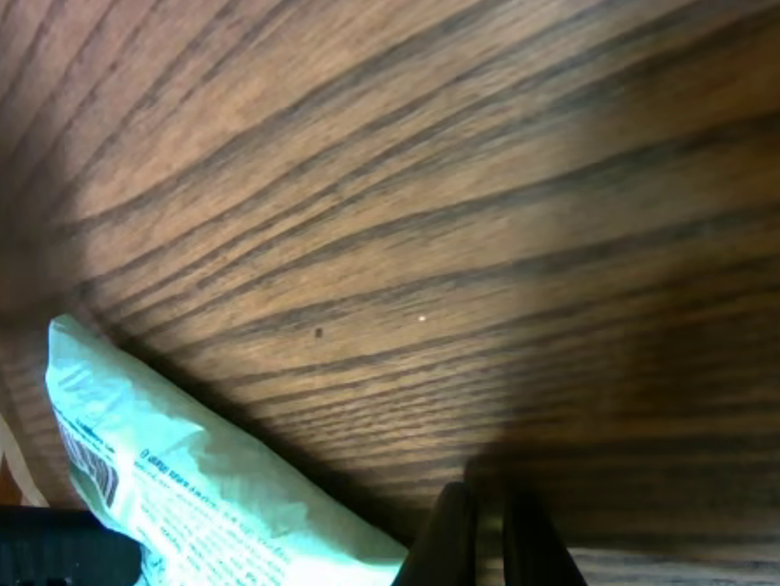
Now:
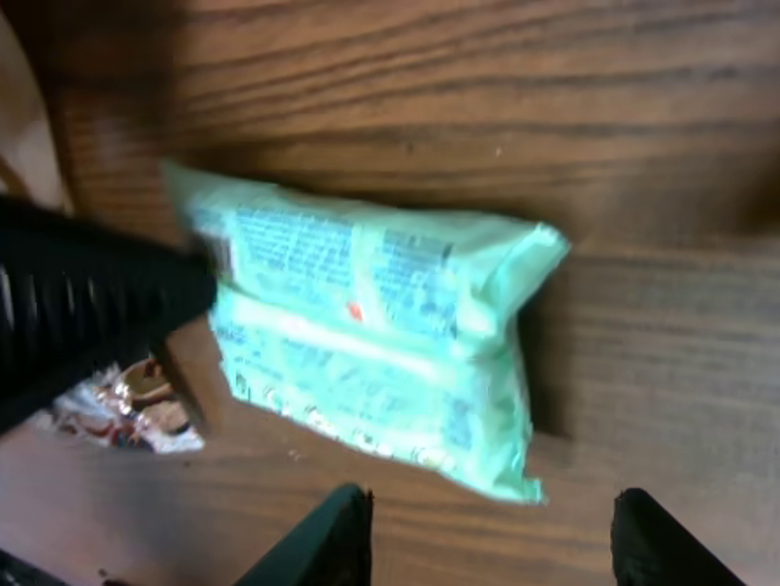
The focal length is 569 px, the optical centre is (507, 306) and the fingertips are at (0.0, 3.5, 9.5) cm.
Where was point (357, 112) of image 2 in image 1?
[252, 300]
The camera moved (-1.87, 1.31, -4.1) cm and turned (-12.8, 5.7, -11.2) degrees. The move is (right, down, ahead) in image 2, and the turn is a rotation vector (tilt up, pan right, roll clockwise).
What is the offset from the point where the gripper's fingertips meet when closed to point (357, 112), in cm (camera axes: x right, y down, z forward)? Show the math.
Same point in image 1: (252, 300)
Lens distortion: small
With the camera's turn undone = (252, 300) rotated by (12.8, -5.7, 11.2) degrees = (189, 106)
Shift in x = 189 - 357 = -168 px
Pixels from centre = 189 - 507 = -318 px
Depth = (focal length · move right - pixels from centre · move ahead) / shift = (569 · (-1.87) - (-318) · (-4.1)) / (-168) = (-1064.03 - 1303.8) / (-168) = -2367.83 / (-168) = 14.1 cm
Right of the camera = (x - centre x) · depth / focal length = (357 - 507) · 14.1 / 569 = -3.7 cm
Down from the camera = (y - centre y) · depth / focal length = (112 - 306) · 14.1 / 569 = -4.8 cm
Offset = (right, down, depth) - fingertips = (-3.7, -4.8, 14.1) - (0.0, 3.5, 9.5) = (-3.7, -8.3, 4.6) cm
Between the fingers? no
